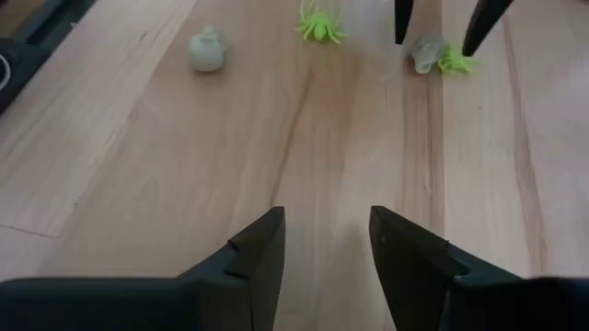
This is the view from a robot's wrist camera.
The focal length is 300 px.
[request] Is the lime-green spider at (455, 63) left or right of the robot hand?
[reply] I'm going with right.
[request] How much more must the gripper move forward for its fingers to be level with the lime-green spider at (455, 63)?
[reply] About 8.5 centimetres.
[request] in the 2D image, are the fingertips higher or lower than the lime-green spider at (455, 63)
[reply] In the 2D image, the fingertips appear lower than the lime-green spider at (455, 63).
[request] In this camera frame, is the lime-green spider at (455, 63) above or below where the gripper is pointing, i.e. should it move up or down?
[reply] The answer is up.
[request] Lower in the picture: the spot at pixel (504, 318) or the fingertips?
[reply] In the picture, the spot at pixel (504, 318) appears lower than the fingertips.
